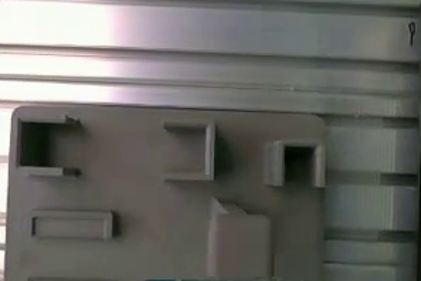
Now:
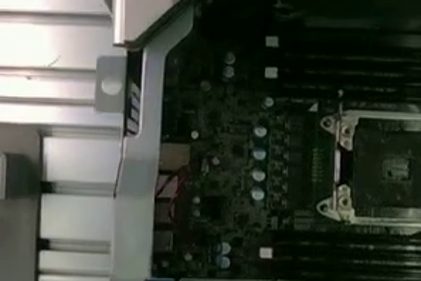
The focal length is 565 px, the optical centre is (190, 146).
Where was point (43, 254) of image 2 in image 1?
[328, 244]
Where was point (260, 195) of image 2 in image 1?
out of view
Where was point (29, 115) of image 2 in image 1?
[311, 105]
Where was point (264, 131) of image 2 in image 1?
out of view
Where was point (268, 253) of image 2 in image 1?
out of view
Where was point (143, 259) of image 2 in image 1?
out of view
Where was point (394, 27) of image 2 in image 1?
out of view
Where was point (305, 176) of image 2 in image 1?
out of view
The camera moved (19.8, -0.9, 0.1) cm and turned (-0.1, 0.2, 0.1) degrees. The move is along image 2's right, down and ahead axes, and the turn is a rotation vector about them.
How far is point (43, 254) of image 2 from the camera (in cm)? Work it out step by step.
Match in image 1: (328, 244)
Lens distortion: small
With the camera's turn undone = (328, 244) rotated by (0.1, -0.2, -0.1) degrees = (326, 243)
Disparity in x = 326 - 43 = 283 px
Pixels from centre = 326 - 190 = 136 px
Depth = (focal length × move right - pixels from centre × move ahead) / disparity = (565 × 19.8 - 136 × 0.1) / 283 = (11187 - 13.6) / 283 = 11173.4 / 283 = 39.5 cm
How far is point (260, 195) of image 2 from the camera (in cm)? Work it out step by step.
Match in image 1: out of view, so can't triangulate
Estimated depth ≈ 36.5 cm
